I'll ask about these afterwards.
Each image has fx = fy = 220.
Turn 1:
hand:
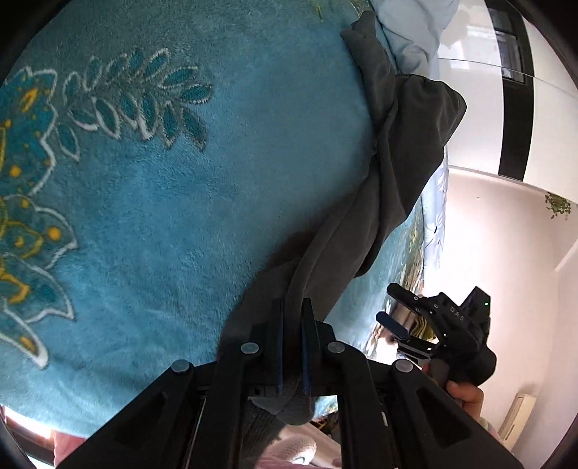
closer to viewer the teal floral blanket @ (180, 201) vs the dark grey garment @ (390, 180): The teal floral blanket.
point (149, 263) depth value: 101 mm.
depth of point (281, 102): 141 mm.
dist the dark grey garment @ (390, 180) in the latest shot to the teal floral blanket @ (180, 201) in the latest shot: 214 mm.
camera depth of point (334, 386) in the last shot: 66 mm.
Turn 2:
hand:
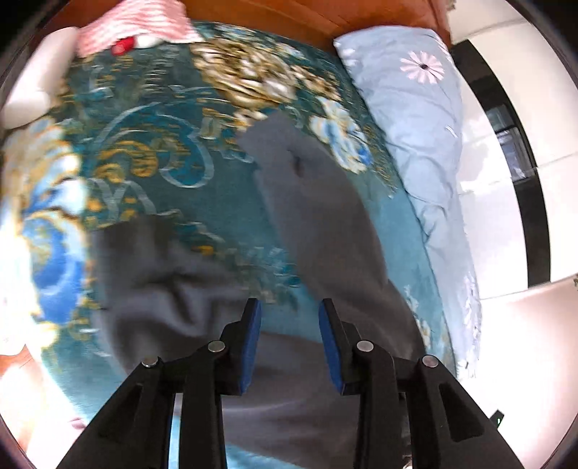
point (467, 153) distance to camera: 1013 mm.
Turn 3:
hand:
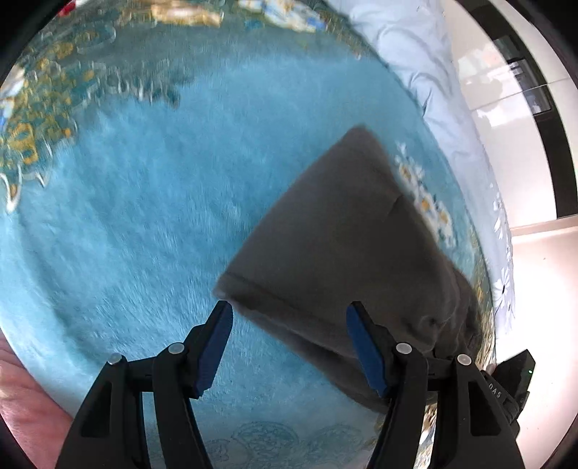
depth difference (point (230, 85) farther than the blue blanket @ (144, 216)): 48 mm.
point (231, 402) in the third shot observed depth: 136 mm.
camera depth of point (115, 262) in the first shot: 86 mm.
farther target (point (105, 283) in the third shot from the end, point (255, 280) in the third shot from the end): Point (255, 280) in the third shot from the end.
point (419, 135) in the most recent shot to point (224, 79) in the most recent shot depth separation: 190 mm.
